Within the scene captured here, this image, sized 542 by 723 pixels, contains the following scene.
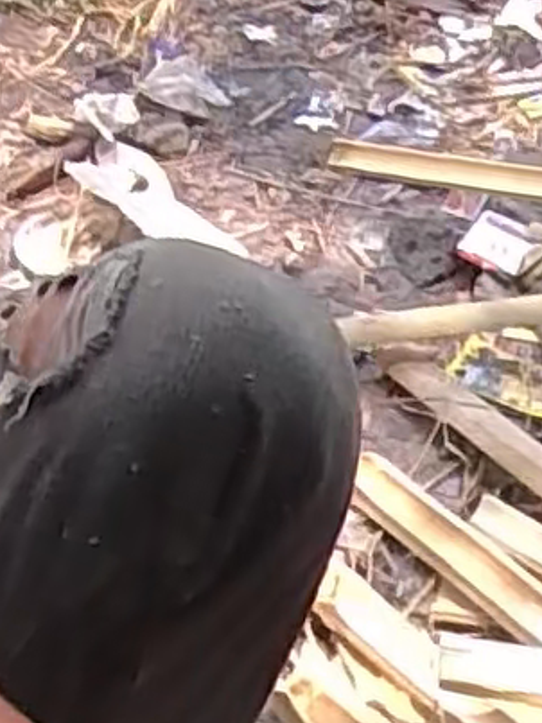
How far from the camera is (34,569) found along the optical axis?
39.6cm

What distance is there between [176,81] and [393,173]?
255 mm

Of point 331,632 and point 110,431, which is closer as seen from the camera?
point 110,431

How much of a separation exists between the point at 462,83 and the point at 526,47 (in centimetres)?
11.1

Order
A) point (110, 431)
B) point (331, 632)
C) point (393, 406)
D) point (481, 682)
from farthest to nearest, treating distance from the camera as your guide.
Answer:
point (393, 406)
point (331, 632)
point (481, 682)
point (110, 431)

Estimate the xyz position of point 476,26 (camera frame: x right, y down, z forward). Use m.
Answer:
(0.243, -0.398, 1.301)

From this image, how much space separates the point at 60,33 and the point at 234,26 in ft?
0.640

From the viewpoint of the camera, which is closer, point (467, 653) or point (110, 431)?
point (110, 431)

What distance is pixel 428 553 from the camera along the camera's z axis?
0.851 m

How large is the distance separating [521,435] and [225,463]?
0.553 metres

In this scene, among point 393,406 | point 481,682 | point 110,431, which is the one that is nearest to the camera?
point 110,431

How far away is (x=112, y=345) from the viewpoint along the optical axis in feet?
1.273

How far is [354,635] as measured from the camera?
0.810 meters

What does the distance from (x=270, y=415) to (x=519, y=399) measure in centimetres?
59.4

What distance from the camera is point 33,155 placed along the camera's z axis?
1129 mm

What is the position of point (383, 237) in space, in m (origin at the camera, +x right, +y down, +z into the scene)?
(0.108, -0.120, 1.084)

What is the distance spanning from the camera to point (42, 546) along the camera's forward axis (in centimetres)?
39.5

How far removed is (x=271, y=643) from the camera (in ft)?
1.600

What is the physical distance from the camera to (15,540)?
397 millimetres

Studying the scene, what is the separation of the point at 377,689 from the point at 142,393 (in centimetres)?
47.4

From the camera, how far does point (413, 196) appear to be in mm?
1107

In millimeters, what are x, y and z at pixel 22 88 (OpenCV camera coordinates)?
(-259, -285, 1189)

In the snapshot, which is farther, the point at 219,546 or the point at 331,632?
the point at 331,632
